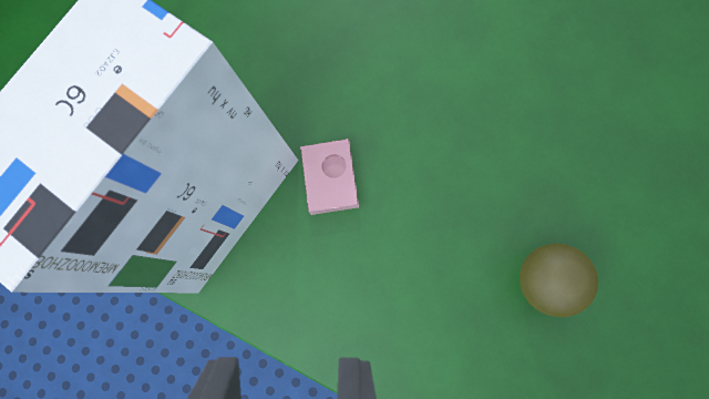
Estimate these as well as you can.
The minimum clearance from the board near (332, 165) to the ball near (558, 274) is 14 cm.
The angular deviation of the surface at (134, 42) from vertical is 90 degrees.
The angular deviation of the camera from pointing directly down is 12 degrees.
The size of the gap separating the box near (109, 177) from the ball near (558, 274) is 21 cm.
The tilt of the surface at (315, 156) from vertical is 90 degrees.
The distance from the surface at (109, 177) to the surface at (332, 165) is 22 cm.
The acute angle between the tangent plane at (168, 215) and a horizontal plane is 90 degrees.
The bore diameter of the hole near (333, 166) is 2 cm.
